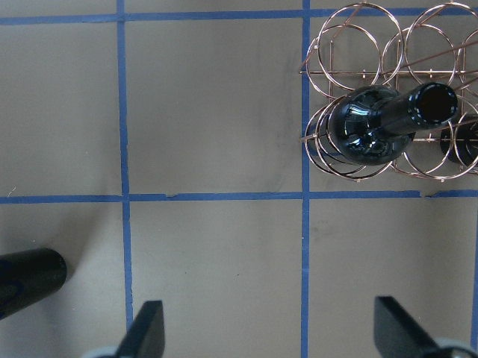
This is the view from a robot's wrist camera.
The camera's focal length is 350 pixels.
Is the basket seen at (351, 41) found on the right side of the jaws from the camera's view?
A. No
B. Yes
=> B
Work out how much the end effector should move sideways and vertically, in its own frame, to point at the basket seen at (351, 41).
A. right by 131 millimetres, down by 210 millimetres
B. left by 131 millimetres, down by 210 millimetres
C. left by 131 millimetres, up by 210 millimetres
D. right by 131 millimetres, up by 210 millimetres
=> D
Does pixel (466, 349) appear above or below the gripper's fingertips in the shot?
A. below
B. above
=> A
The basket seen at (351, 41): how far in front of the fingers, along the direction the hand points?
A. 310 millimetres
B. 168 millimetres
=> A
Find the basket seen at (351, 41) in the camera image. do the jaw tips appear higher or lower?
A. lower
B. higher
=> A
